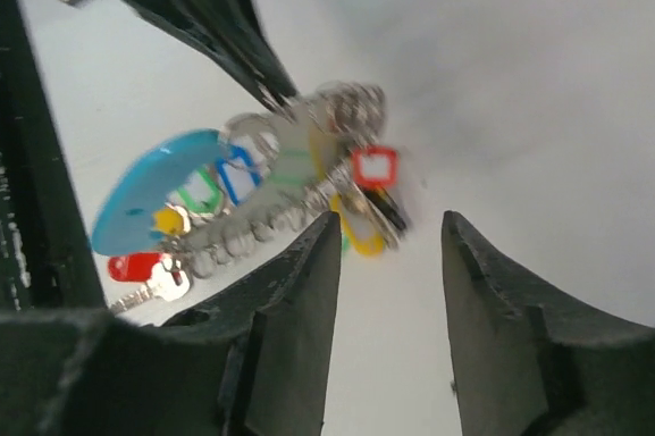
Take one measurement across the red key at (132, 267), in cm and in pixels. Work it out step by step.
True span ≈ 2.8 cm
Edge pixels: (108, 267), (152, 267)
Span in the image = 152 − 108 = 44 px
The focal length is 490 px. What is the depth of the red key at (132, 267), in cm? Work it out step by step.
Distance from the camera = focal length × true span ÷ span in the image = 490 × 2.8 ÷ 44 = 31.2 cm
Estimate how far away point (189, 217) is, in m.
0.223
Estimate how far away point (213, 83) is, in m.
0.363
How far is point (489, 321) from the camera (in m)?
0.074
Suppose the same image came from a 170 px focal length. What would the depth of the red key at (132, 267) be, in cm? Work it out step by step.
Distance from the camera = focal length × true span ÷ span in the image = 170 × 2.8 ÷ 44 = 10.8 cm
